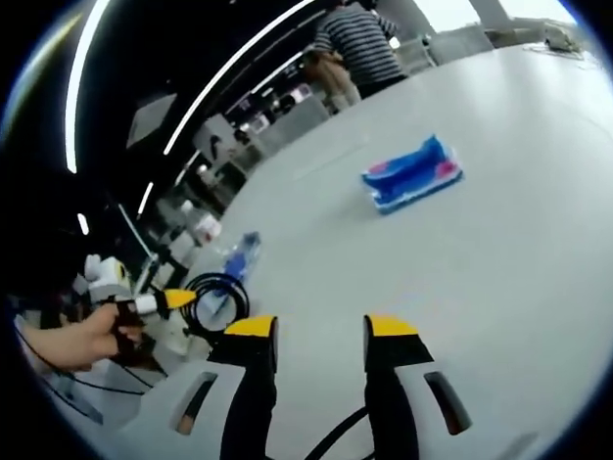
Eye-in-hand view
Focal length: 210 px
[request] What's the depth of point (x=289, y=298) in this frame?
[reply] about 264 mm
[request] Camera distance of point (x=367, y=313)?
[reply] about 179 mm
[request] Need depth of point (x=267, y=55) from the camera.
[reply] about 3388 mm
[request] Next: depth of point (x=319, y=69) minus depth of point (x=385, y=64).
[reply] about 1177 mm
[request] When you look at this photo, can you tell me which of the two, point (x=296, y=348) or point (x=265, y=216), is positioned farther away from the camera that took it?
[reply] point (x=265, y=216)
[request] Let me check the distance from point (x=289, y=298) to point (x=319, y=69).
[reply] about 2857 mm
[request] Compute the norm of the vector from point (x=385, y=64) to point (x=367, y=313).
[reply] about 1432 mm
